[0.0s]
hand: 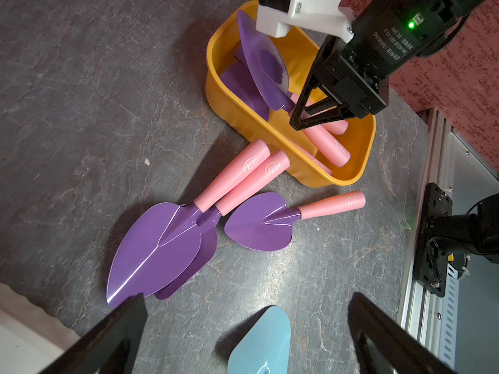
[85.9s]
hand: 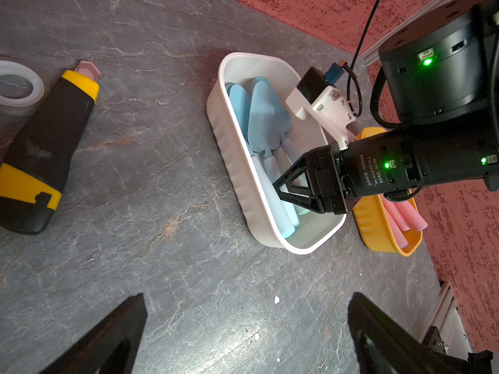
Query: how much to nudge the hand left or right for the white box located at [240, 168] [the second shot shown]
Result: Left: 0.5 centimetres.
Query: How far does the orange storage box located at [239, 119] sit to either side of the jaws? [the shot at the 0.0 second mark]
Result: Left: 0.6 centimetres.
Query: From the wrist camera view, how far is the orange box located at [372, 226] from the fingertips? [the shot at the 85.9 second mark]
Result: About 39.5 centimetres.
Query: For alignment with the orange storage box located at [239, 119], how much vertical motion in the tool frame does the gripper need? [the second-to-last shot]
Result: Up: 3.9 centimetres.
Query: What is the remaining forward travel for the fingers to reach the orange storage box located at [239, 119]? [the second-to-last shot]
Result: About 20.3 centimetres.
